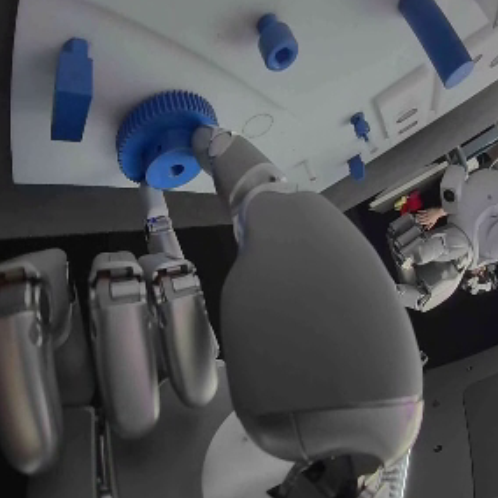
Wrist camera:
If only the left half of the picture were kept, would the gear be cropped out? Answer in JSON.
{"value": "no"}
If something were placed exactly halfway between the gear and the blue block seen at (72,92), would it appear to the left of the gear? Answer in JSON.
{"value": "yes"}
If they were exactly equal in size, which would fill less of the frame: the gear or the blue block seen at (72,92)? Answer in JSON.
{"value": "the gear"}
A gripper starting at the camera moves straight at a fixed speed. Which of the blue block seen at (72,92) or the gear takes less time to reach? Answer in JSON.
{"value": "the blue block"}
